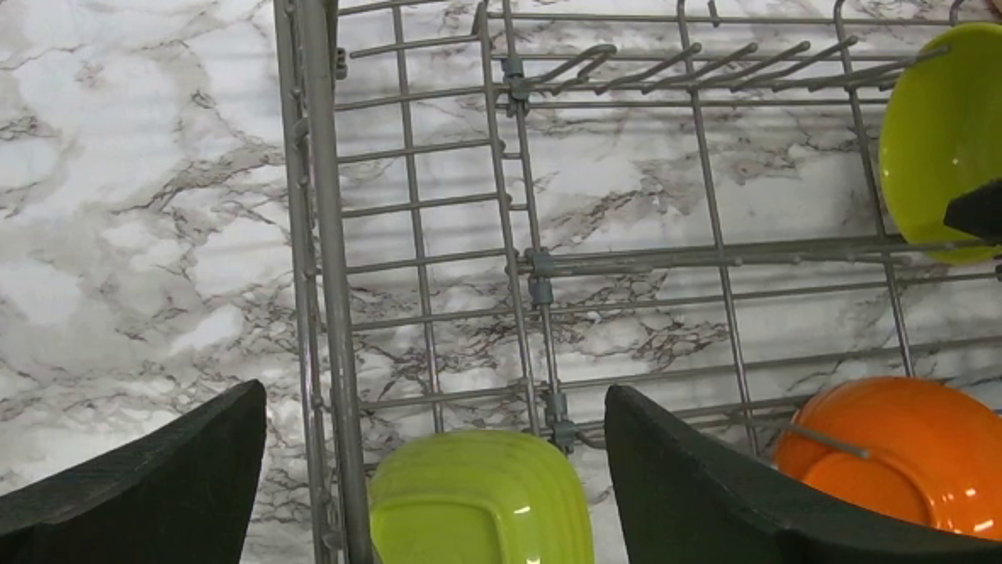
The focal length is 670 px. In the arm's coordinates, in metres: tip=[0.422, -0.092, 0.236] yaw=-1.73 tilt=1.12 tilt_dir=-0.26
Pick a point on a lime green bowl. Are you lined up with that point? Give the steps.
Lime green bowl: at (479, 512)
Going straight down, the gripper lands at: (374, 445)
Gap right in the image ≈ 0.034 m
Gap up in the image ≈ -0.029 m
Image right, in the arm's axes = (cos(yaw), sin(yaw)) = (cos(-1.73), sin(-1.73)) = (-0.159, -0.987)
Image up, in the arm's axes = (-sin(yaw), cos(yaw)) = (0.987, -0.159)
Move = gap right · image right + gap up · image up = 0.034 · (-0.159, -0.987) + (-0.029) · (0.987, -0.159) = (-0.034, -0.029) m
New position = tip + move = (0.422, -0.092) + (-0.034, -0.029) = (0.388, -0.121) m
Distance to move = √((-0.034)² + (-0.029)²) = 0.045 m
Lined up (within 0.02 m)? 0.045 ≥ 0.02, so no
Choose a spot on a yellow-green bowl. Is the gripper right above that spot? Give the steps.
Yellow-green bowl: at (943, 116)
Going straight down, the gripper lands at: (374, 445)
Gap right in the image ≈ 0.293 m
Gap up in the image ≈ 0.171 m
Image right, in the arm's axes = (cos(yaw), sin(yaw)) = (cos(-1.73), sin(-1.73)) = (-0.159, -0.987)
Image up, in the arm's axes = (-sin(yaw), cos(yaw)) = (0.987, -0.159)
Move = gap right · image right + gap up · image up = 0.293 · (-0.159, -0.987) + 0.171 · (0.987, -0.159) = (0.122, -0.316) m
New position = tip + move = (0.422, -0.092) + (0.122, -0.316) = (0.544, -0.408) m
Distance to move = √(0.122² + (-0.316)²) = 0.339 m
Lined up (within 0.02 m)? 0.339 ≥ 0.02, so no
